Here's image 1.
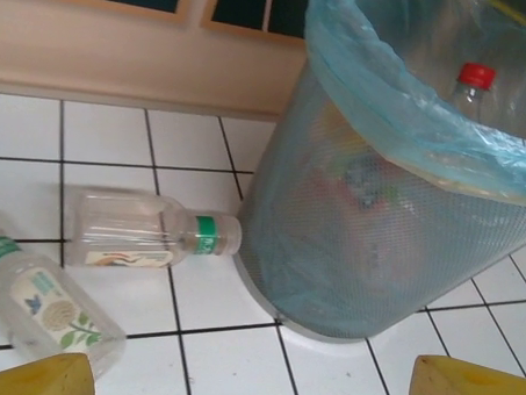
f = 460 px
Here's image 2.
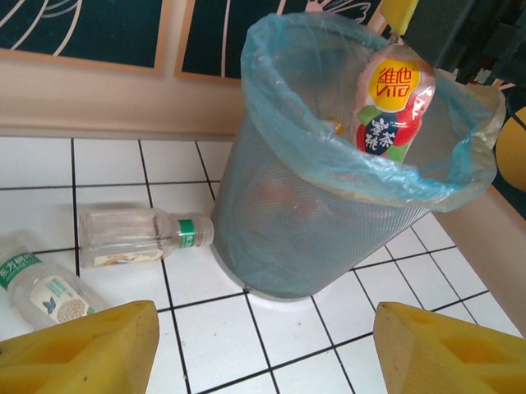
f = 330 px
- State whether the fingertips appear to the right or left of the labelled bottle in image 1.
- Right.
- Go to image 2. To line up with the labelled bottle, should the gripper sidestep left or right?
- Right.
